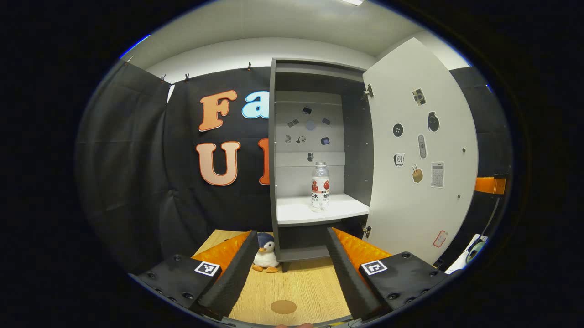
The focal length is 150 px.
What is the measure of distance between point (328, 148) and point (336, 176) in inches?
6.80

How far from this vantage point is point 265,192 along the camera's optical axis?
2.856ft

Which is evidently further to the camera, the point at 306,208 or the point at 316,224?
the point at 316,224

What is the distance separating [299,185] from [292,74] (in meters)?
0.56

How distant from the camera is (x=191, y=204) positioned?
849 mm

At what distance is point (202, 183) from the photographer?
0.85m

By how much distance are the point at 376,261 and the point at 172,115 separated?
4.235ft

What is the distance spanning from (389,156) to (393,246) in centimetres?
31.8

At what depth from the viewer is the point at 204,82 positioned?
2.625ft

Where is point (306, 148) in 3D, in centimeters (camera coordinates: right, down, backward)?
(8.0, -9.8, -71.5)

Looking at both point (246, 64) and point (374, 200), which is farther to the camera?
point (246, 64)

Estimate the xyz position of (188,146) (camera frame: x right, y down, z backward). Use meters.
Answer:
(-0.710, -0.154, -0.822)

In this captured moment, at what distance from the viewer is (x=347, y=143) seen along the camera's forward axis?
0.68 meters

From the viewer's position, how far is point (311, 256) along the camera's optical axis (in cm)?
45.7

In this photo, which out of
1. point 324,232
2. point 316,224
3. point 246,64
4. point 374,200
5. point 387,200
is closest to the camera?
point 387,200

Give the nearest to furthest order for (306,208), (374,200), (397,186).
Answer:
(397,186) → (374,200) → (306,208)

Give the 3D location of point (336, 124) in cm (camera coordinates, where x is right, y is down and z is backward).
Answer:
(24.0, -25.0, -72.1)

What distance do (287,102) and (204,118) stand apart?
0.58 meters

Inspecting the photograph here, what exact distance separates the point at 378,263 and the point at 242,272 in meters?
0.10

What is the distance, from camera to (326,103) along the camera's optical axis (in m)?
0.71

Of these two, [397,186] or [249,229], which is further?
[249,229]

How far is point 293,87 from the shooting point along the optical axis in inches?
23.82

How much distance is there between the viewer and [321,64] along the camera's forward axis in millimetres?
405
